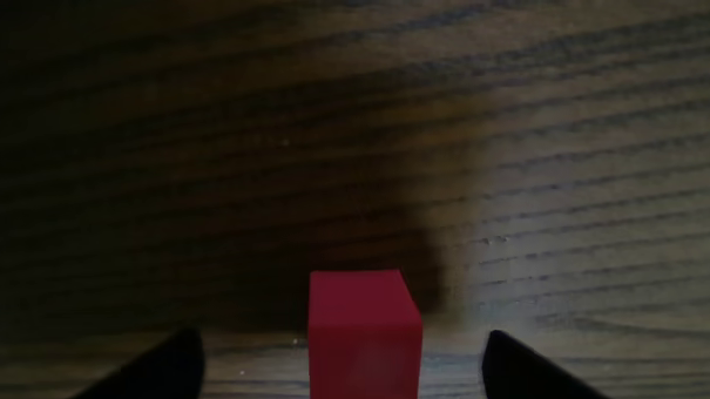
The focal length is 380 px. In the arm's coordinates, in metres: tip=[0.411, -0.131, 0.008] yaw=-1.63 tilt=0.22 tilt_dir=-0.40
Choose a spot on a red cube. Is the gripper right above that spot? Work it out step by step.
Red cube: pixel (365, 320)
Where the gripper would land: (339, 352)
Error right in the image ~ 0.005 m
Error up in the image ~ 0.015 m
Image right, in the arm's axes = (cos(yaw), sin(yaw)) = (cos(-1.63), sin(-1.63)) = (-0.059, -0.998)
Image up, in the arm's axes = (-sin(yaw), cos(yaw)) = (0.998, -0.059)
Move = error right * image right + error up * image up = 0.005 * (-0.059, -0.998) + 0.015 * (0.998, -0.059) = (0.015, -0.006) m
Target = tip + move = (0.411, -0.131) + (0.015, -0.006) = (0.426, -0.137) m
Length of the move = sqrt(0.015**2 + (-0.006)**2) = 0.016 m
Lined up (within 0.02 m)? 0.016 < 0.02, so yes
